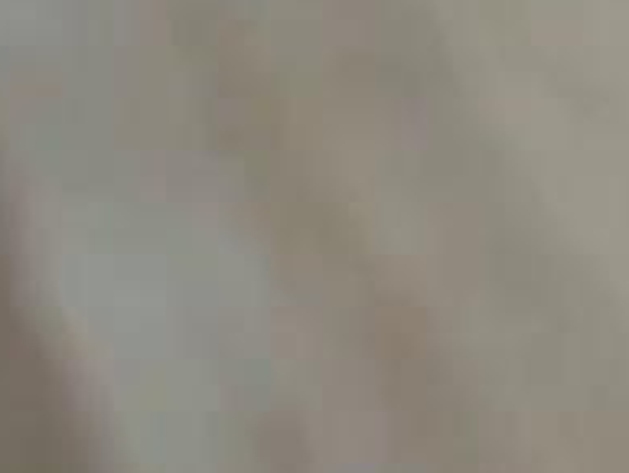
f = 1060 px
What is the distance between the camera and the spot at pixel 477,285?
approximately 274 mm

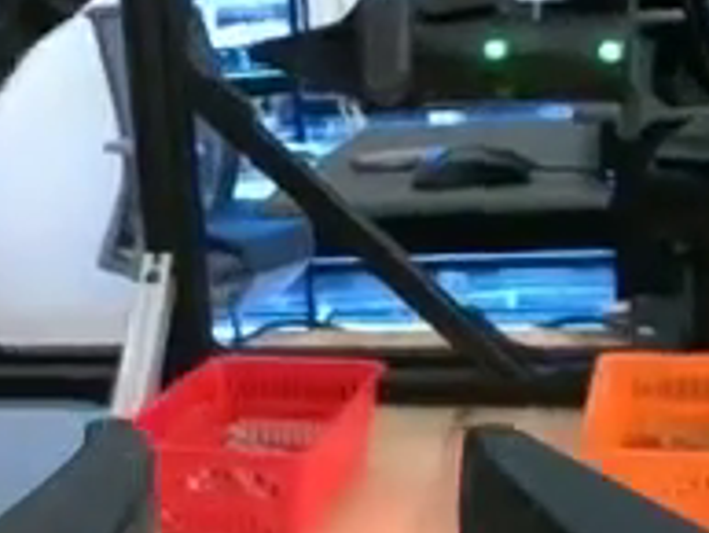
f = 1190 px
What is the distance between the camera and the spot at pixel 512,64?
approximately 635 mm

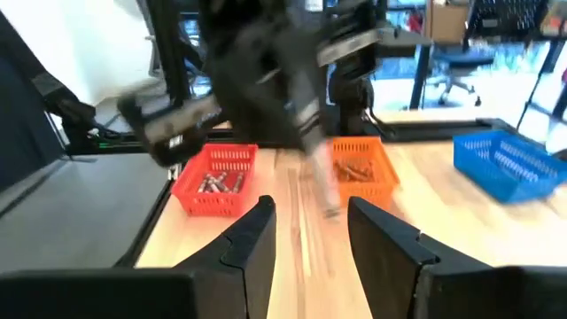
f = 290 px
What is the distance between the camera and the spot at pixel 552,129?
approximately 2485 mm

